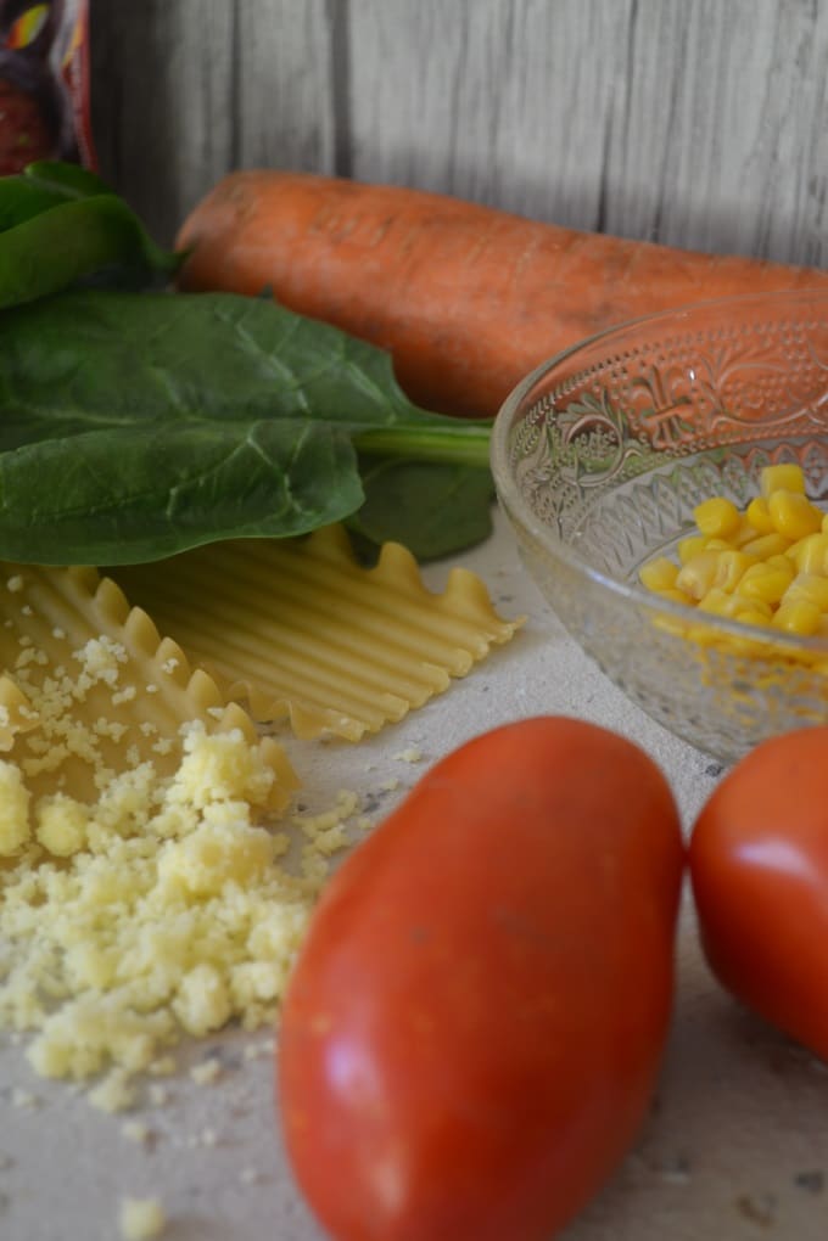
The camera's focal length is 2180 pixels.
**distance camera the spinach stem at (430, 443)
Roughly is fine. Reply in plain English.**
Approximately 414 mm.

